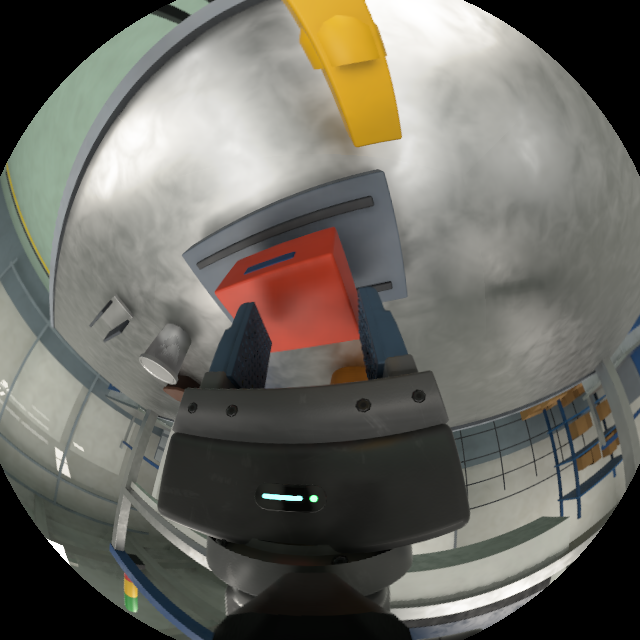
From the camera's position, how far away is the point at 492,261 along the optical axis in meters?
0.196

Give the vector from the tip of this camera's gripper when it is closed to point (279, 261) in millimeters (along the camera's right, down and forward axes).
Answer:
(-19, -36, -3)

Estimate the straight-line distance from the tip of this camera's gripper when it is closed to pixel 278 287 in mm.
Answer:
28

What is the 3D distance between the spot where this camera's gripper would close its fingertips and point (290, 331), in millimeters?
33

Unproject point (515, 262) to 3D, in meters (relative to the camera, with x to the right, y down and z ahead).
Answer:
(0.259, -0.076, 0.188)

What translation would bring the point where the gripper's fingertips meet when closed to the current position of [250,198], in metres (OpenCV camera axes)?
(-0.065, -0.124, 0.053)

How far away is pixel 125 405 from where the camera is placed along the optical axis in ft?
6.901

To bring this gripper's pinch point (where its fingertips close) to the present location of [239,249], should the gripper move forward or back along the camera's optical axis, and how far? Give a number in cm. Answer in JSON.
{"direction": "forward", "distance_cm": 5.3}

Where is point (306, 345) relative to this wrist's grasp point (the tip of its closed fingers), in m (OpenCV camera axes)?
(-0.005, 0.022, 0.038)

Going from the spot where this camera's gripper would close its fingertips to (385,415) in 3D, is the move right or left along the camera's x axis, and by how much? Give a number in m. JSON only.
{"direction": "right", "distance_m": 0.025}

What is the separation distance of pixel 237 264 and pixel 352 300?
0.320 feet

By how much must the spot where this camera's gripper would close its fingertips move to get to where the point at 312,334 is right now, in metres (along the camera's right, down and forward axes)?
(0.000, 0.012, 0.027)

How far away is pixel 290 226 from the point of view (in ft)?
0.543

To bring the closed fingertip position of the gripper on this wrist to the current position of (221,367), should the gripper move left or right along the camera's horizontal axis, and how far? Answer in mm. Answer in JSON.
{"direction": "left", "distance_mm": 37}

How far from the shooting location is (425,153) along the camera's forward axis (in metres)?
0.134

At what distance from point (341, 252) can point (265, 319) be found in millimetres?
73

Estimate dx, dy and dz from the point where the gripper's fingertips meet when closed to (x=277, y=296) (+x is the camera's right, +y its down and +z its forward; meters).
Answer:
(-0.022, -0.014, 0.004)

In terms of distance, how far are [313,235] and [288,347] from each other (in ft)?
0.299

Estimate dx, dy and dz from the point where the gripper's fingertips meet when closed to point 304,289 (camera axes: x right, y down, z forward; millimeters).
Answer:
(-3, -18, -2)

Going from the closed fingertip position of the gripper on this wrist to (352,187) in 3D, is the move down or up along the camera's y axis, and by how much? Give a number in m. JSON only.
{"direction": "up", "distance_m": 0.102}
